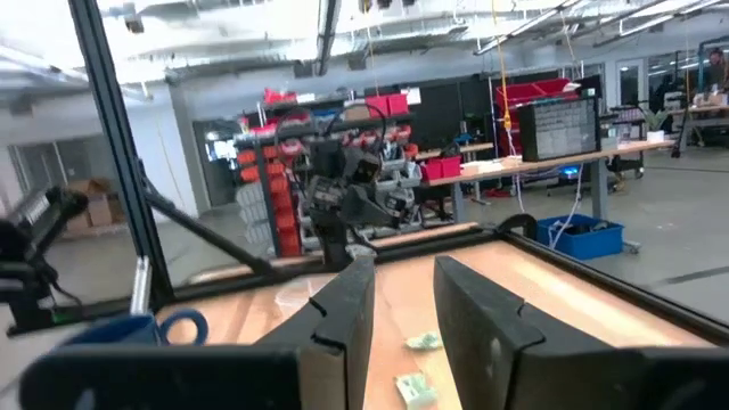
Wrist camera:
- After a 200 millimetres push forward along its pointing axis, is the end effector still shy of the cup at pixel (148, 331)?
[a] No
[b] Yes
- b
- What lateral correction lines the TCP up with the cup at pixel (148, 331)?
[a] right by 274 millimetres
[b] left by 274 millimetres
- b
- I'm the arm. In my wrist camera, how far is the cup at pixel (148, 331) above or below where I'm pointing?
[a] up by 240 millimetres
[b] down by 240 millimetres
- b
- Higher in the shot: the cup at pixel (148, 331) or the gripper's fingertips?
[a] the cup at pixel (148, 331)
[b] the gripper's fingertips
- b
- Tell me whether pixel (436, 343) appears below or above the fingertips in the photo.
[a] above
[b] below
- b
